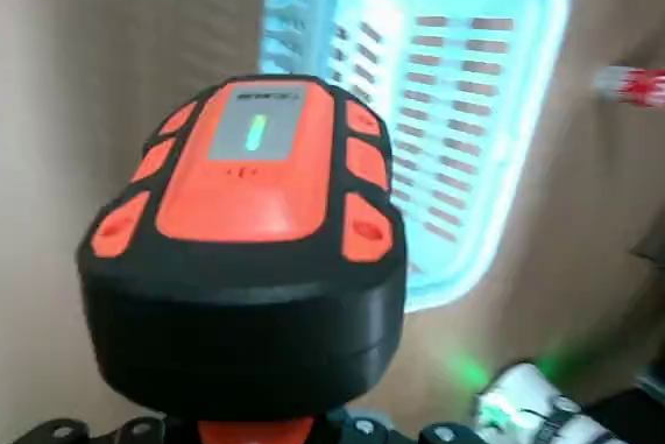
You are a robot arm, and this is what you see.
Do you know how wide the orange-black barcode scanner is in centimeters? Return JSON.

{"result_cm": 5.7}

